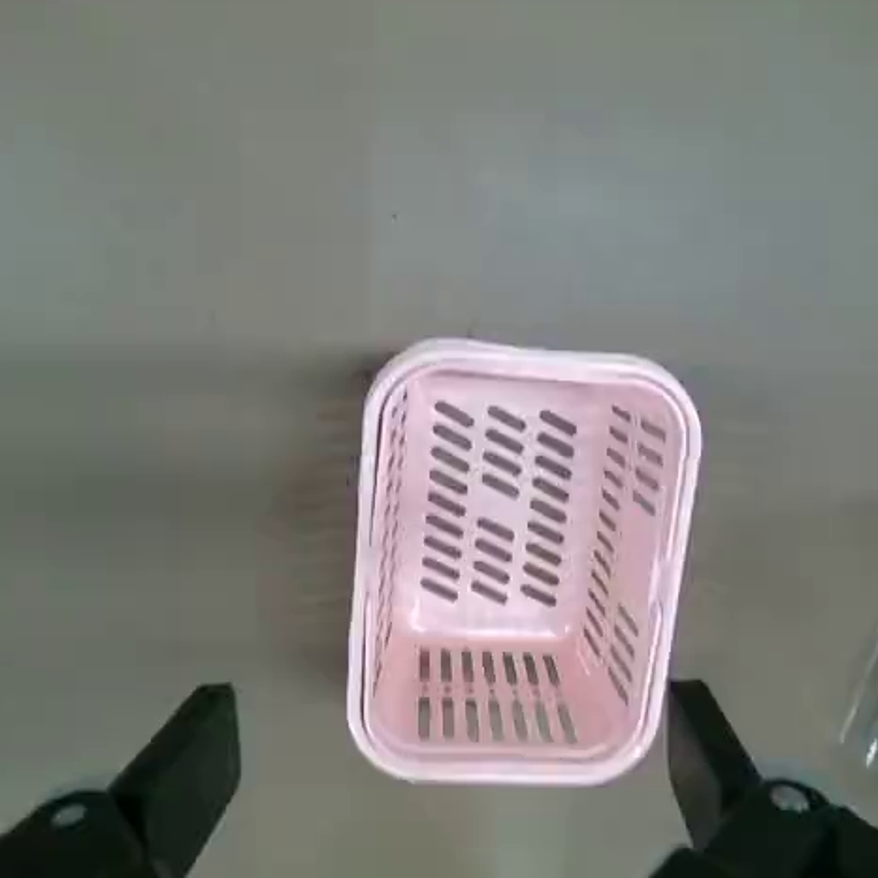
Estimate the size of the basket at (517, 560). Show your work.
Real size ≈ 27.4 cm
Opposite edges: (508, 781), (536, 351)
Apparent size = √((536 - 508)² + (781 - 351)²) = 431 px
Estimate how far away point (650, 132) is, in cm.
54.5
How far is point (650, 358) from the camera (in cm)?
57.8
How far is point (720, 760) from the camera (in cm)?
10.6
